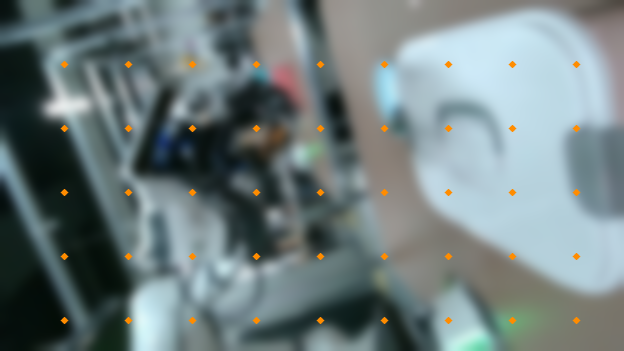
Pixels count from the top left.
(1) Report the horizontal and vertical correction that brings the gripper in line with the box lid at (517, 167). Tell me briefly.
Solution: 0.219 m right and 0.028 m up.
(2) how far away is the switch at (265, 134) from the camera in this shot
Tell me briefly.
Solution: About 0.492 m from the camera.
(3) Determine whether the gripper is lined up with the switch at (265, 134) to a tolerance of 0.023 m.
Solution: No
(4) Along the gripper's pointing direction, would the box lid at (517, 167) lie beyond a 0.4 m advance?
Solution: No
